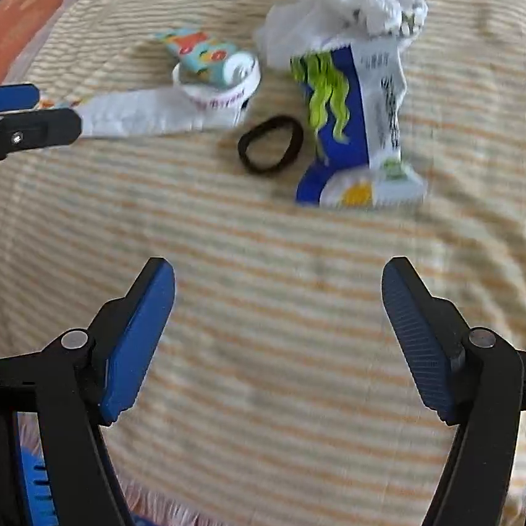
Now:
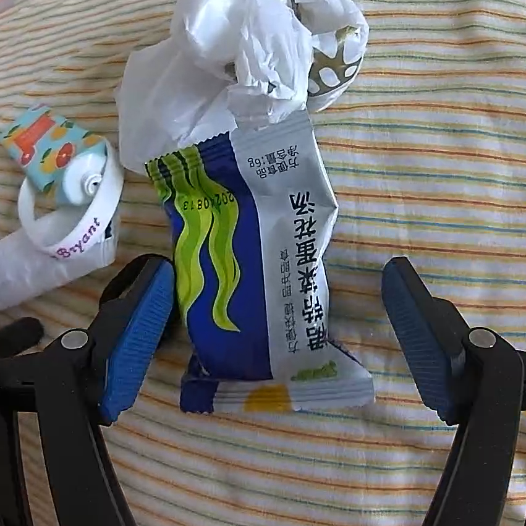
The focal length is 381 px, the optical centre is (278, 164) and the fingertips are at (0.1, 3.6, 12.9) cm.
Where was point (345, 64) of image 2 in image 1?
[415, 24]
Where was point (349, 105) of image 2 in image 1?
[410, 54]
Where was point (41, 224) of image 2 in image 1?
[188, 89]
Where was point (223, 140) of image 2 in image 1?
[346, 49]
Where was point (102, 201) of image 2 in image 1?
[248, 83]
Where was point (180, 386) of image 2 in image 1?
[298, 185]
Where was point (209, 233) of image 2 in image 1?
[331, 95]
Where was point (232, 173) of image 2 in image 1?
[349, 66]
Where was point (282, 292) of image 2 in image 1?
[376, 123]
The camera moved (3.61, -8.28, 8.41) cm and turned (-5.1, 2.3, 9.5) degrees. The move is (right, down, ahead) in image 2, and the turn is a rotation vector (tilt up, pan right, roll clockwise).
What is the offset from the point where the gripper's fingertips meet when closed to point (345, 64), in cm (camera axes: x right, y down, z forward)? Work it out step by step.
Same point in image 1: (415, 24)
Lens distortion: too large to triangulate
Depth by eye: about 11.9 cm
Right of the camera = (x - centre x) * depth / focal length = (345 - 278) * 11.9 / 381 = 2.1 cm
Down from the camera = (y - centre y) * depth / focal length = (64 - 164) * 11.9 / 381 = -3.1 cm
Offset = (right, down, depth) - fingertips = (2.1, -3.1, 11.9) - (0.1, 3.6, 12.9) = (2.0, -6.7, -1.0) cm
Would the fingertips close on that exact spot? no
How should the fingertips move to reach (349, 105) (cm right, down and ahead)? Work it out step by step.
Same point in image 1: (410, 54)
Lens distortion: too large to triangulate
Depth by eye: about 14.6 cm
Right of the camera = (x - centre x) * depth / focal length = (349 - 278) * 14.6 / 381 = 2.7 cm
Down from the camera = (y - centre y) * depth / focal length = (105 - 164) * 14.6 / 381 = -2.3 cm
Offset = (right, down, depth) - fingertips = (2.7, -2.3, 14.6) - (0.1, 3.6, 12.9) = (2.6, -5.9, 1.7) cm
Would the fingertips close on that exact spot? no
